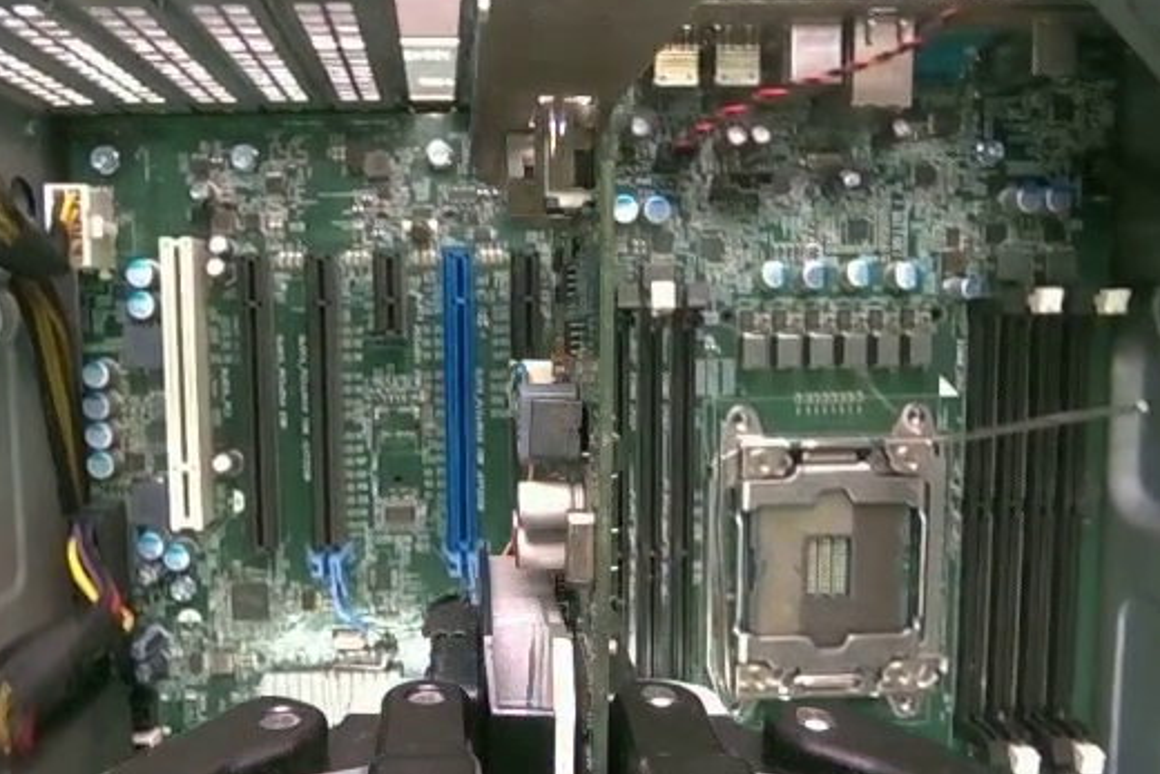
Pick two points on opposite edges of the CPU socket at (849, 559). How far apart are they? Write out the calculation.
True span ≈ 7.5 cm
Endpoints: (712, 559), (944, 559)
Apparent span = 944 − 712 = 232 px
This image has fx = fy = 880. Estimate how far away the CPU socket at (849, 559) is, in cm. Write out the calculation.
Distance from the camera = focal length × true span / apparent span = 880 × 7.5 / 232 = 28.4 cm
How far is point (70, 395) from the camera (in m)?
0.26
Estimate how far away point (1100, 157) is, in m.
0.27
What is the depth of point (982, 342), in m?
0.27
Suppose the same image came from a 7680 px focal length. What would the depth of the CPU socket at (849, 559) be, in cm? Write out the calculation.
Distance from the camera = focal length × true span / apparent span = 7680 × 7.5 / 232 = 248.3 cm
